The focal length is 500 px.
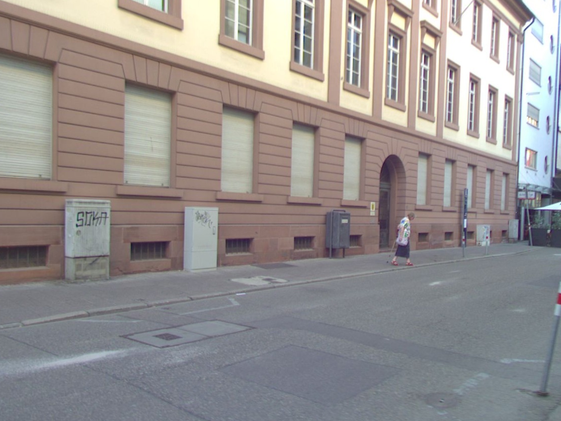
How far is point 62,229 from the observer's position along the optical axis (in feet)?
31.9

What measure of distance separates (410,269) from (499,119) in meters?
17.1

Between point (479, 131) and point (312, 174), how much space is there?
14.3 metres

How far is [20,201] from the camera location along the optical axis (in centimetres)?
920

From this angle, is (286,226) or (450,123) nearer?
(286,226)

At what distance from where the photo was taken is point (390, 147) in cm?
1900

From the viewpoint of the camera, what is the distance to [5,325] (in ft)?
22.5

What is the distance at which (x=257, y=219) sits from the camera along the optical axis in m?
13.7

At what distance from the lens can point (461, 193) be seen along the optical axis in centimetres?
2430

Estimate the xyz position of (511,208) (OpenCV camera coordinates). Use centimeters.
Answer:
(1417, -12, 3016)

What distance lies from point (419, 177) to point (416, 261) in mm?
5528

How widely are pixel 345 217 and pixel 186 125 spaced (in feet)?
20.5

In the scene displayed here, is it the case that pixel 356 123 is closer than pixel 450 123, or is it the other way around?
pixel 356 123

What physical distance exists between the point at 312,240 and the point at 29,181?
27.6ft

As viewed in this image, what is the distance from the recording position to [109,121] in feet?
34.2

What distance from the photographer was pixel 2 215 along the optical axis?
29.5ft

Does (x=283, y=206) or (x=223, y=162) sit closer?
(x=223, y=162)

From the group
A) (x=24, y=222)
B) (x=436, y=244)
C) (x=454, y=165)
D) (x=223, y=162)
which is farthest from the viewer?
(x=454, y=165)

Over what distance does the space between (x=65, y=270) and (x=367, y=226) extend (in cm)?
1091

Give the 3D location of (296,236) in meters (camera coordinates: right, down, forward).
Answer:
(0.48, 0.77, 14.84)

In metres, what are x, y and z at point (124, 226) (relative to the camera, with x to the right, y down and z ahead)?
(-3.27, 0.35, 10.74)

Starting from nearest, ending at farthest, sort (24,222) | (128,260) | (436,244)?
(24,222) → (128,260) → (436,244)

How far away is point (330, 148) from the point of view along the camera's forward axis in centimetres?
1613
